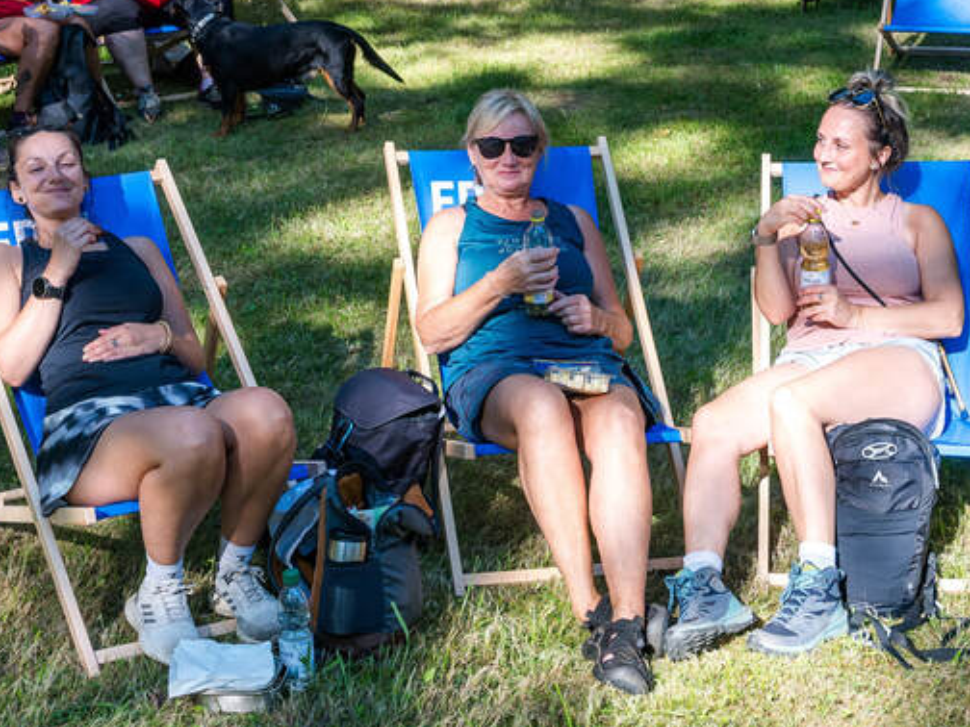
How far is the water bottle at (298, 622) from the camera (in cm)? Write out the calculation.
Edge pixels: (293, 568), (297, 691)
Actual size: about 25.6 cm
Apparent size = sqrt((297 - 293)^2 + (691 - 568)^2) = 123 px
Focal length: about 1520 px
Depth = focal length * actual size / apparent size = 1520 * 25.6 / 123 = 316.4 cm
